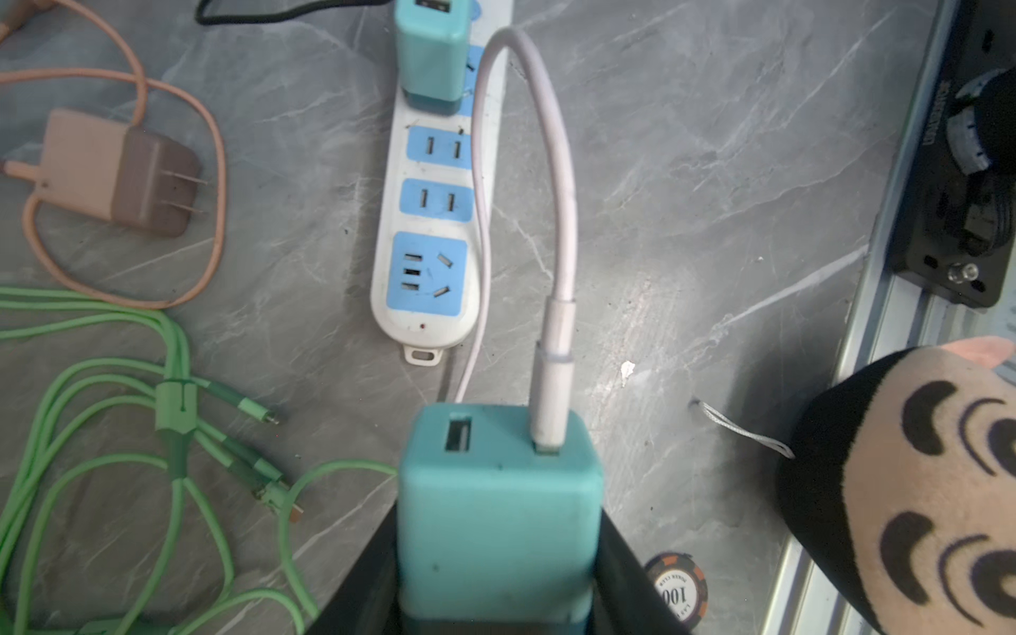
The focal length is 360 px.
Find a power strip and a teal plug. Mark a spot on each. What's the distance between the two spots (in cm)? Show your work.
Power strip: pixel (425, 285), depth: about 16.5 cm
Teal plug: pixel (499, 508), depth: about 6.6 cm
Gap across the image: about 5.7 cm
Depth gap = 16.5 - 6.6 = 9.9 cm
Distance = sqrt(gap across the image^2 + depth gap^2) = sqrt(5.7^2 + 9.9^2) = 11.4 cm
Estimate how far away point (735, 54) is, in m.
0.220
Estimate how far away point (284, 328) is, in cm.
18.5
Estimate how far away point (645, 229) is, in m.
0.208
